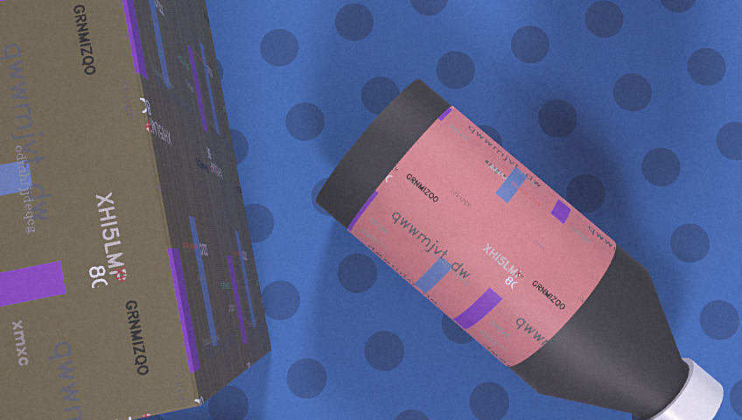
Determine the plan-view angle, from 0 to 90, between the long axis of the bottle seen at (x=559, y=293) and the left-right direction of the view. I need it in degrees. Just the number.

41

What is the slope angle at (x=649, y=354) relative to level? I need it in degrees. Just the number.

30

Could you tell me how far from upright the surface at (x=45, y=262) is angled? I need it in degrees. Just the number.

90

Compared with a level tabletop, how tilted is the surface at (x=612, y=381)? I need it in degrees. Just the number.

39

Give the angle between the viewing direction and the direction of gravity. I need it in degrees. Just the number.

5

